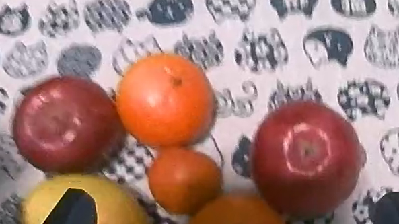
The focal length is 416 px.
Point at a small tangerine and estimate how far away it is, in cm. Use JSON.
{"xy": [182, 178], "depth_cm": 24.6}
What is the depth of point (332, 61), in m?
0.32
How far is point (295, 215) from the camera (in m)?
0.24
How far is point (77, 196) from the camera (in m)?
0.11
